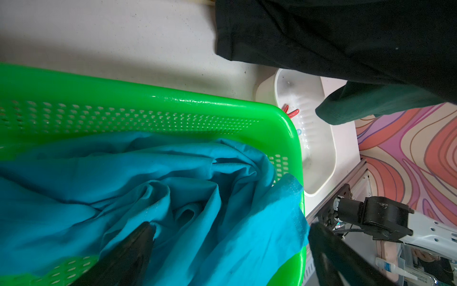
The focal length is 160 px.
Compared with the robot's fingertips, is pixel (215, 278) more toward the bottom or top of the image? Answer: bottom
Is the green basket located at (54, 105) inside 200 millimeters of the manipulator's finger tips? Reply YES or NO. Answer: YES
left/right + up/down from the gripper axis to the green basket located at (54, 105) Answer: 122 millimeters to the left, then 58 millimeters up
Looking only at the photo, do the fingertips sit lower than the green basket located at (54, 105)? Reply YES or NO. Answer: YES
